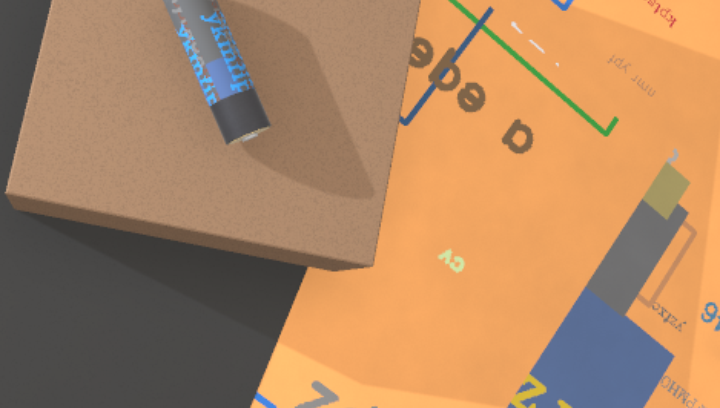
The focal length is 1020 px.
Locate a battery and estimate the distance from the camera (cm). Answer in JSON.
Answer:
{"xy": [215, 59], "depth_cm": 43.4}

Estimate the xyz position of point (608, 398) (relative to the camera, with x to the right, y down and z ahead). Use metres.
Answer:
(0.141, 0.110, 0.573)

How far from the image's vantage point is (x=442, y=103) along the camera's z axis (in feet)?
1.846

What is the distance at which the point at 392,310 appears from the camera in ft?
1.786

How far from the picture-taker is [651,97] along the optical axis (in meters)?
0.599

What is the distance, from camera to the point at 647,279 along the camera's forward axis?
0.587m

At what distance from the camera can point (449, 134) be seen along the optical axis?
562 millimetres

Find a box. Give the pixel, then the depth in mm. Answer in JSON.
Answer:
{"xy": [289, 11], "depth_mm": 466}

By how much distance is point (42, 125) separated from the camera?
0.433 m

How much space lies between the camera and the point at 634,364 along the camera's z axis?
580 mm

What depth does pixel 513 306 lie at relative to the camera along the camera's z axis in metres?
0.563

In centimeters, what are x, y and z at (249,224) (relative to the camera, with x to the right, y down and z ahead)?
(-4.8, 0.9, 45.2)
